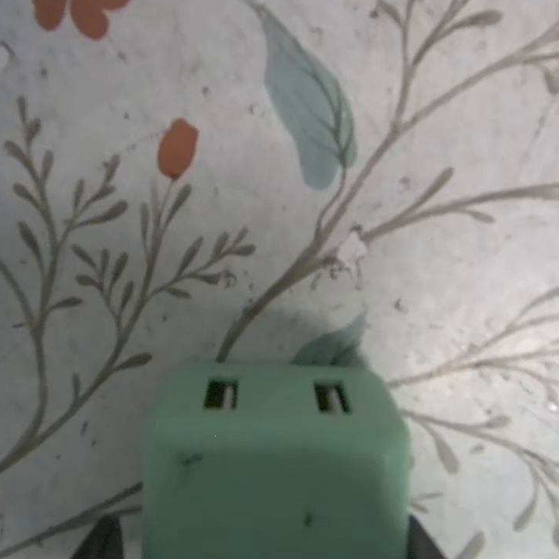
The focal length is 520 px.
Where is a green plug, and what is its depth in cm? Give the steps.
Position in the image: (276, 466)
Edges: (144, 532), (406, 540)
Size in the image = √((406 - 144)² + (540 - 532)²) = 262 px
True size ≈ 3.9 cm
Depth = focal length × true size / size in the image = 520 × 3.9 / 262 = 7.7 cm
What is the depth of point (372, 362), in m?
0.099
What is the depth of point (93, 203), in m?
0.094
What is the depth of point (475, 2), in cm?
8.6
